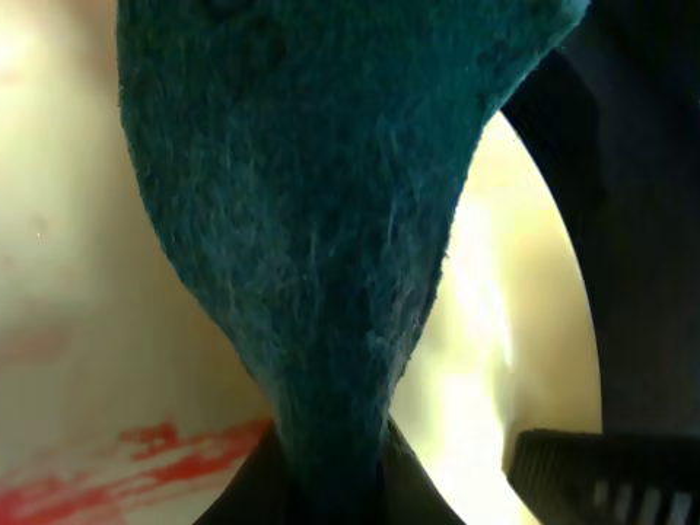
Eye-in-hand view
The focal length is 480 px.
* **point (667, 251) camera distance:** 16.9 cm
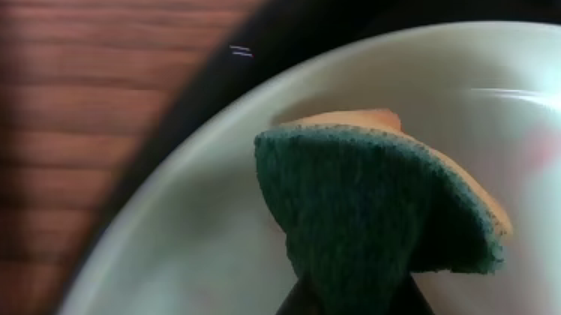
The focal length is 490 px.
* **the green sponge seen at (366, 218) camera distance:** 8.0 cm
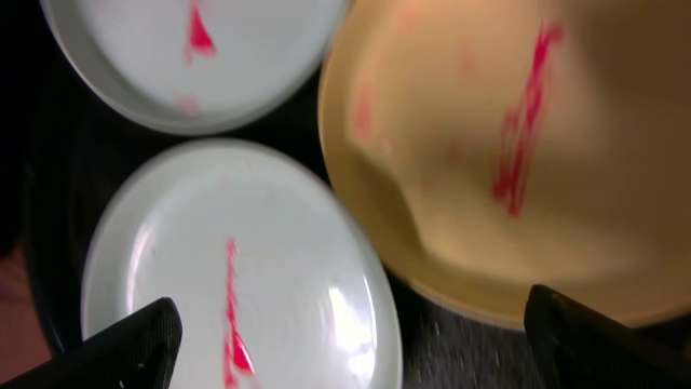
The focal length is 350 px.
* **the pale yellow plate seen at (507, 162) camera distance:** 15.8 cm
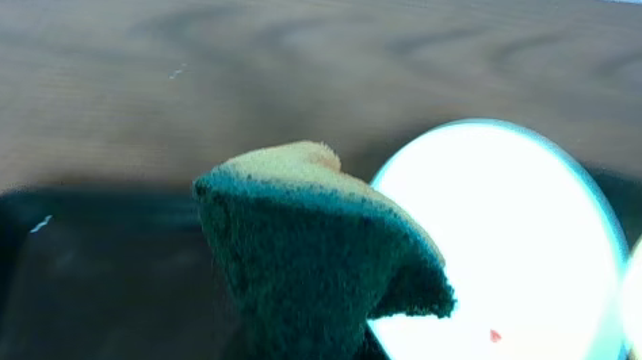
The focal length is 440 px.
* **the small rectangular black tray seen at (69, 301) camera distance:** 25.8 cm
